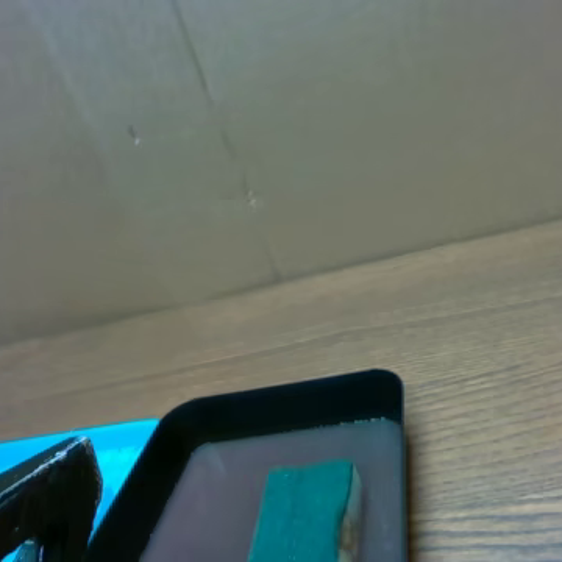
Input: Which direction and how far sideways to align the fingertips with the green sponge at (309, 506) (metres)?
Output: left by 0.017
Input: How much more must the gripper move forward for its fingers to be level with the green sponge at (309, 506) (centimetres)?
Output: 13.7
